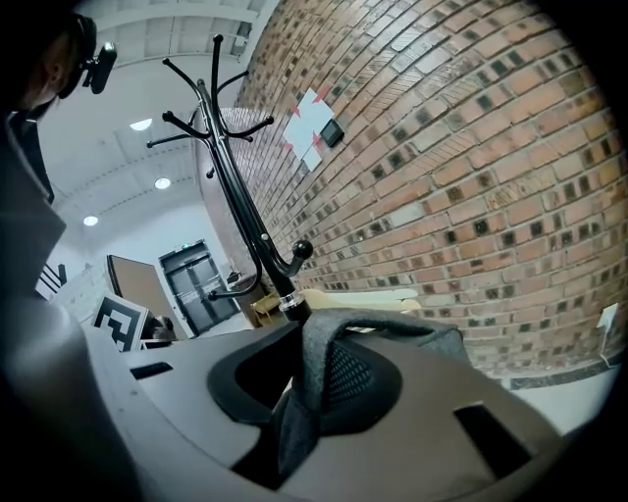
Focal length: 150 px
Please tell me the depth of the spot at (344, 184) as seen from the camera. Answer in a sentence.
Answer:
The spot at (344, 184) has a depth from the camera of 574 mm.
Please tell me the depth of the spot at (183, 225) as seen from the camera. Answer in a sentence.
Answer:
The spot at (183, 225) has a depth from the camera of 3945 mm.
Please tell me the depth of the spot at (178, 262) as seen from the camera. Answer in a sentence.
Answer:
The spot at (178, 262) has a depth from the camera of 3715 mm.
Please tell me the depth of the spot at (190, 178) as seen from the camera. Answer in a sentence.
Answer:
The spot at (190, 178) has a depth from the camera of 4201 mm.
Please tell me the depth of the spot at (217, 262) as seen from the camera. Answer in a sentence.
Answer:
The spot at (217, 262) has a depth from the camera of 4285 mm.
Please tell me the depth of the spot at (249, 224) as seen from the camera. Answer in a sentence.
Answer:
The spot at (249, 224) has a depth from the camera of 242 mm.
